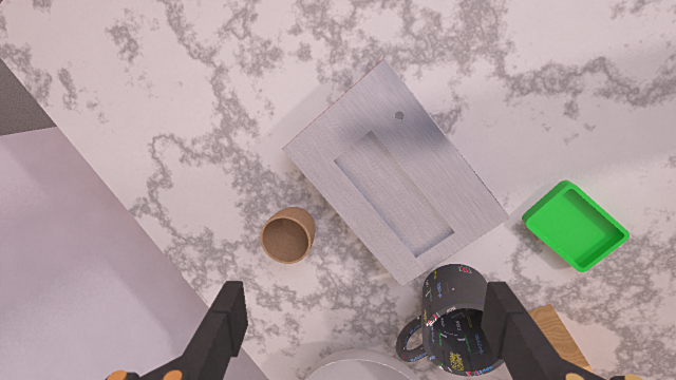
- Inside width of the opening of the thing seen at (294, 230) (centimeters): 4 cm
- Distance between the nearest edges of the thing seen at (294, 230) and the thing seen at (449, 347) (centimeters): 11 cm
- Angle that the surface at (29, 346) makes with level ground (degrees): 90 degrees
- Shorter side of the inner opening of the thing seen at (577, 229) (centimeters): 4 cm
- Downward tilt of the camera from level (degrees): 70 degrees
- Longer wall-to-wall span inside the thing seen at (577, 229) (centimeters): 6 cm
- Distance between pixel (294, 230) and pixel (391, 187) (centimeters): 11 cm
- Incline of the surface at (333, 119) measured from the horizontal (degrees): 0 degrees
